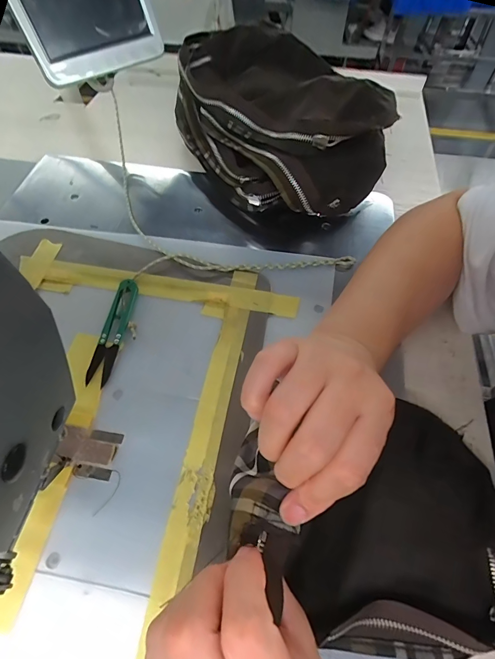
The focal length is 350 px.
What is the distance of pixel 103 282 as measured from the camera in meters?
0.347

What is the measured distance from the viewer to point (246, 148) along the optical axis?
14.79 inches

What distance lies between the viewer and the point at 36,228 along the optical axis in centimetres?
39.0

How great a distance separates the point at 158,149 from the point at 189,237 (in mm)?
215

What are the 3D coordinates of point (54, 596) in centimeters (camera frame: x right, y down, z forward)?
(-12.2, 16.9, 22.0)

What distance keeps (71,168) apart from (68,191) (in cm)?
4.6

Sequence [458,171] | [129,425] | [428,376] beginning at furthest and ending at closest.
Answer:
[458,171] → [428,376] → [129,425]

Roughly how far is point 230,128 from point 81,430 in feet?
1.149

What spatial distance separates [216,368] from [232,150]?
24.1cm

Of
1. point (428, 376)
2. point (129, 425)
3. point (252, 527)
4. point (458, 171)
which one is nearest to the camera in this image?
point (252, 527)

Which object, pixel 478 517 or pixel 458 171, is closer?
pixel 478 517

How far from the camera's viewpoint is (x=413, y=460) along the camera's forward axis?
0.853 ft

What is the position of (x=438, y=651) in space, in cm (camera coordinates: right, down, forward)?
(11.3, 19.1, 20.5)

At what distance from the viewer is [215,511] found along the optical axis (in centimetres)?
24.3

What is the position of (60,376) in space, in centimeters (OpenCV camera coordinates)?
(-8.5, 2.1, 15.7)

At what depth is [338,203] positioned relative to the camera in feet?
1.264

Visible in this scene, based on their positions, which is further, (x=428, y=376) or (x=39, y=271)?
(x=39, y=271)

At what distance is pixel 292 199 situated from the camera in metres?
0.353

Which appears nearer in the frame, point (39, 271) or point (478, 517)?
point (478, 517)

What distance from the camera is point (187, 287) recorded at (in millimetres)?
346

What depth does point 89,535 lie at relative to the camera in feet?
0.771

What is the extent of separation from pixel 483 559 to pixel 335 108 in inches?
16.47

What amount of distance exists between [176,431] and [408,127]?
1.894 ft
